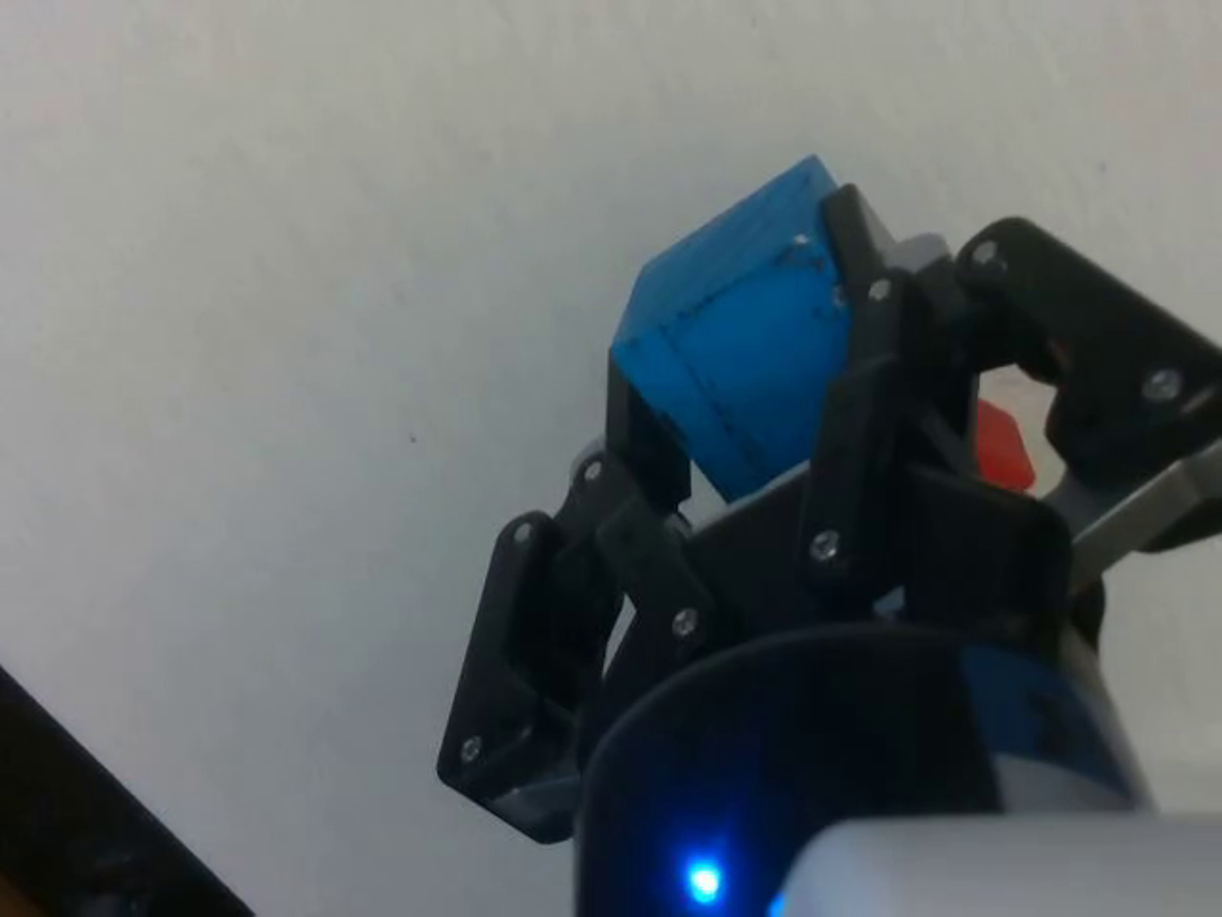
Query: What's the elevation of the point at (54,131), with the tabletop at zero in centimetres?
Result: 0.0 cm.
